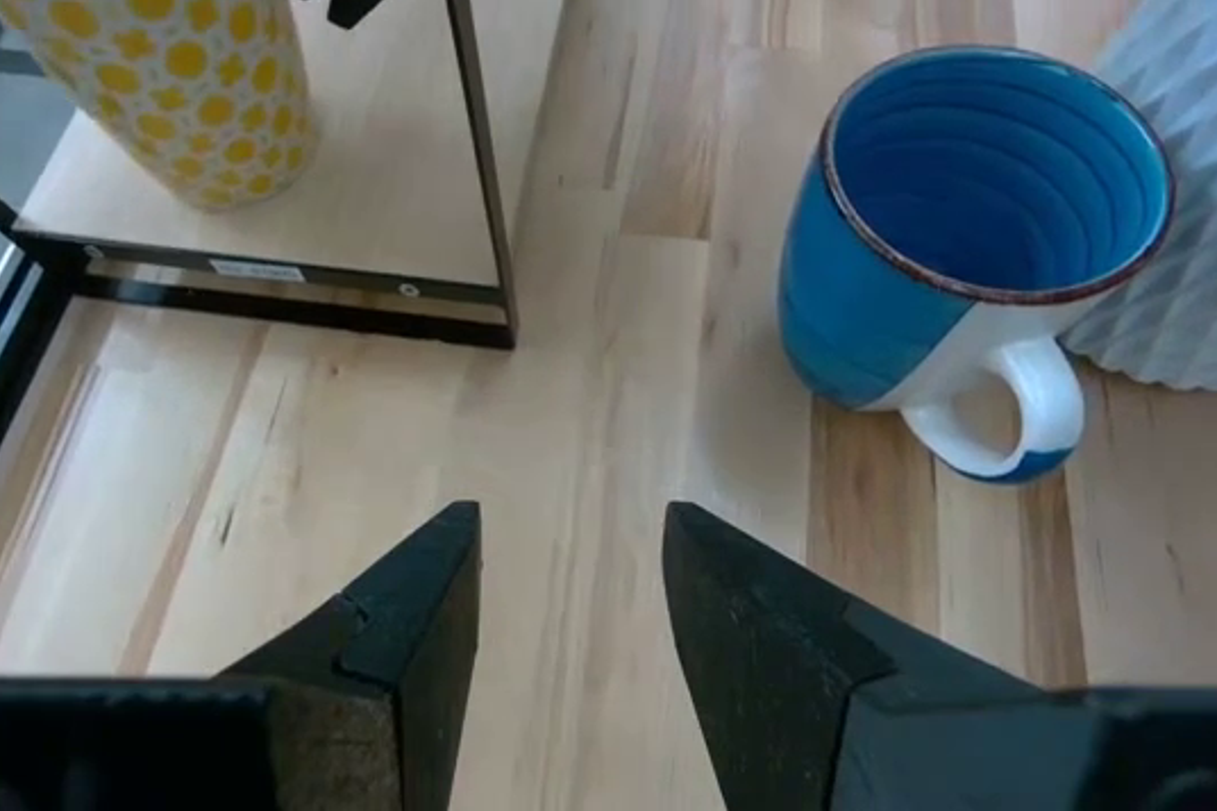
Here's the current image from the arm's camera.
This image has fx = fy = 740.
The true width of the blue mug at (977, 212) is 7.8 cm.
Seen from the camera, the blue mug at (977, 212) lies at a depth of 24.2 cm.
